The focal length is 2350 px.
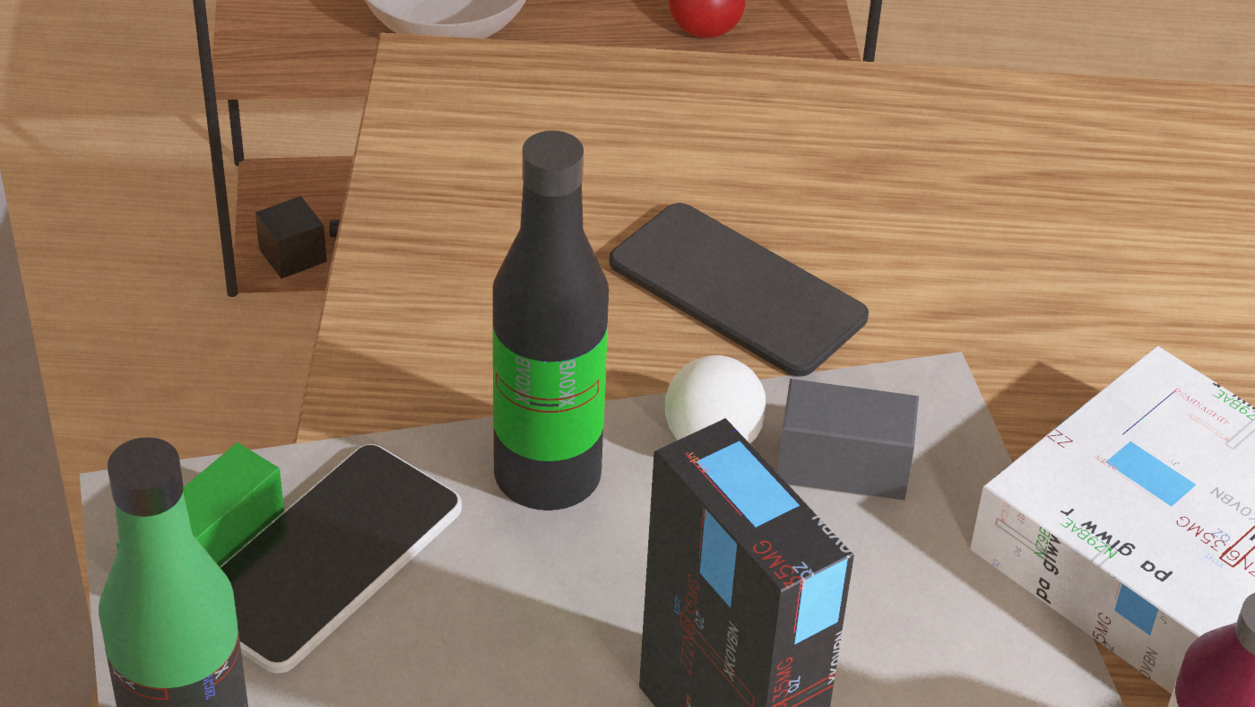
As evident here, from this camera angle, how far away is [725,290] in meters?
1.403

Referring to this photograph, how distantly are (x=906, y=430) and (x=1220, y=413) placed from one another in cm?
17.3

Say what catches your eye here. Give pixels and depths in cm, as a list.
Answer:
- phone (333, 553): 124.8 cm

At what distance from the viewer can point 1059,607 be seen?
4.078 ft

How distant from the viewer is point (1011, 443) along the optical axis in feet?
4.375

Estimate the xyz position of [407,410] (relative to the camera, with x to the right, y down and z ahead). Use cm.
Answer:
(-12.5, 3.2, 133.5)

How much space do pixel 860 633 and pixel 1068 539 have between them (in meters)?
0.119

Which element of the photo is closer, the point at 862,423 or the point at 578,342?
the point at 578,342

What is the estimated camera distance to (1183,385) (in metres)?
1.296

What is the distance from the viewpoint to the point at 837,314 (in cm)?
139.1

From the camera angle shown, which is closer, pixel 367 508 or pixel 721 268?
pixel 367 508

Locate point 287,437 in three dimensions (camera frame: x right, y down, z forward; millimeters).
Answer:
(-337, 83, 2325)

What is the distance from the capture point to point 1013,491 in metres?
1.236

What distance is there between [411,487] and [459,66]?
1.256 ft

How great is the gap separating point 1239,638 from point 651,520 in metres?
0.274

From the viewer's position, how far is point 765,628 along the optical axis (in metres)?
1.046

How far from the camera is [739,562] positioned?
3.426 feet
